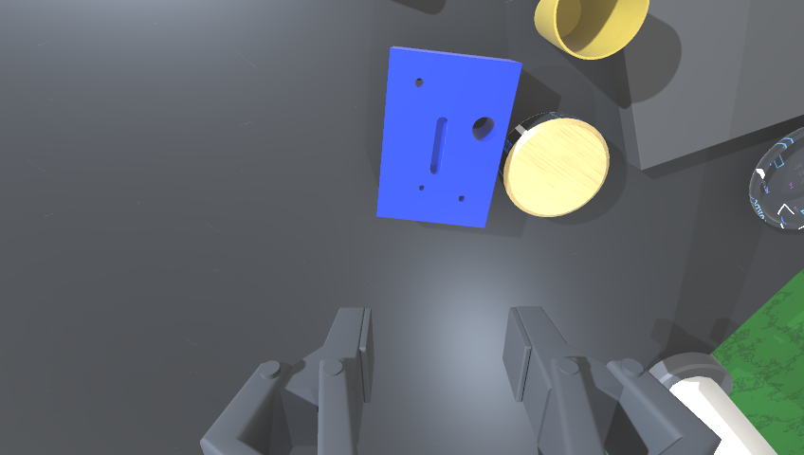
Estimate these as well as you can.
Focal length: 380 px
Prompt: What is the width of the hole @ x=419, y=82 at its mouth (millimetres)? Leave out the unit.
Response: 6

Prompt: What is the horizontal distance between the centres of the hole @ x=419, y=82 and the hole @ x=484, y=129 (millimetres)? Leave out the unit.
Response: 60

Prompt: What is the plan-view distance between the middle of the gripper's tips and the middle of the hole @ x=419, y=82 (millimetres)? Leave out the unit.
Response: 53

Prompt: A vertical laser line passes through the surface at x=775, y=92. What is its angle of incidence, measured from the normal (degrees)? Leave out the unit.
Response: 0

